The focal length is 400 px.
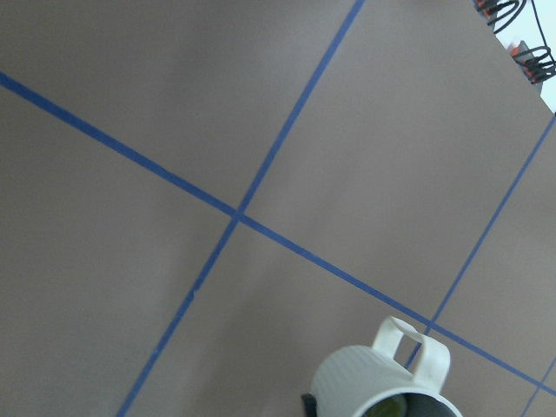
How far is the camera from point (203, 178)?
0.45m

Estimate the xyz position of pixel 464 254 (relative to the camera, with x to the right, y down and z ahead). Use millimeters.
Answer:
(299, 71, 650)

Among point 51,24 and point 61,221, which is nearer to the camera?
point 51,24

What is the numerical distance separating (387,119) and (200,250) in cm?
29.3

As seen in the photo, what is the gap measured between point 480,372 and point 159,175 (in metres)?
0.68

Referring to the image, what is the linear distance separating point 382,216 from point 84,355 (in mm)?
406

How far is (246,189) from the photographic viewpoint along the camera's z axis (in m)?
0.47

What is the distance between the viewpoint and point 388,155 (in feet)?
1.78

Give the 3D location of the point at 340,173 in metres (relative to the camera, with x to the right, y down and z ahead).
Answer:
(0.079, -0.048, 0.519)

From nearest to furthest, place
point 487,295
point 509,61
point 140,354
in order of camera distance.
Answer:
point 140,354
point 509,61
point 487,295

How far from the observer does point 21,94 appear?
362 millimetres

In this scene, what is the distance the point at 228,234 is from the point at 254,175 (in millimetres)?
75

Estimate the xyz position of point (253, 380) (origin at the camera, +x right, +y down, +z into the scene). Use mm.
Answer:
(-34, 226, 537)

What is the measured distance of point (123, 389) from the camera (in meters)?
0.47

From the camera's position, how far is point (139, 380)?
47.2 cm

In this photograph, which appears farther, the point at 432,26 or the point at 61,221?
the point at 432,26

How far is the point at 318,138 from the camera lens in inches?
19.47

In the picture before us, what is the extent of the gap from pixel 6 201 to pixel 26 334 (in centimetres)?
13.9

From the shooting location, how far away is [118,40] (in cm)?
38.4

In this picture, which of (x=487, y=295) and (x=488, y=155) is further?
(x=487, y=295)

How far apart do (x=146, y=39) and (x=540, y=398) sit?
1.00 metres

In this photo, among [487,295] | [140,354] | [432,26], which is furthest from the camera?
[487,295]

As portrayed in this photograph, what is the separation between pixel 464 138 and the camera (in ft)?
1.94
